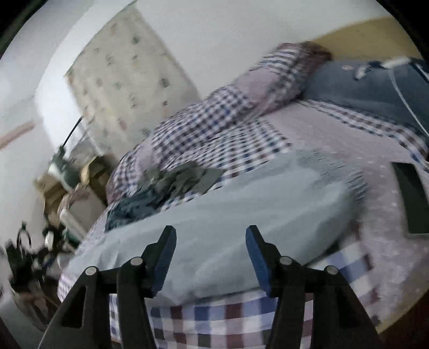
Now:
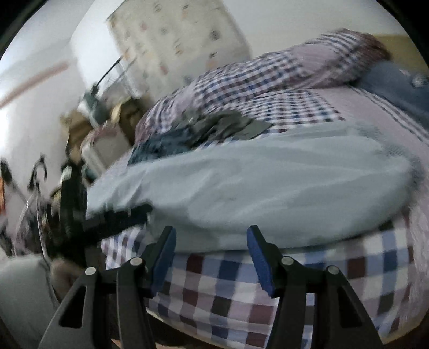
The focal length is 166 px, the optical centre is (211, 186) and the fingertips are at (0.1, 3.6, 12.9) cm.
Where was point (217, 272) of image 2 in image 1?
[193, 316]
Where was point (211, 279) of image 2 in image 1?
[190, 322]
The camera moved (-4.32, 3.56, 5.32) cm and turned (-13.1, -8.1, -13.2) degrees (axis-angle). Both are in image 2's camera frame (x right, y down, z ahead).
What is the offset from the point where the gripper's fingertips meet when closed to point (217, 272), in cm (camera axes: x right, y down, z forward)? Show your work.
Match in image 1: (193, 316)
Lens distortion: too large to triangulate
Depth by eye: about 18.9 cm
Right of the camera: about 0.7 cm
Down from the camera: about 10.8 cm
From the fingertips = (right, down, depth) - fingertips = (0.7, 10.8, 18.9) - (0.1, 3.6, 12.9) = (0.6, 7.2, 6.0) cm
Between the fingers? no
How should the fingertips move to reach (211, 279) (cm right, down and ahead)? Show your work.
Match in image 1: (190, 322)
Lens distortion: too large to triangulate
Depth by eye: about 18.7 cm
Right of the camera: about -0.1 cm
Down from the camera: about 11.8 cm
From the fingertips = (right, down, depth) - fingertips = (-0.1, 11.8, 18.7) - (0.1, 3.6, 12.9) = (-0.2, 8.2, 5.8) cm
Between the fingers? no
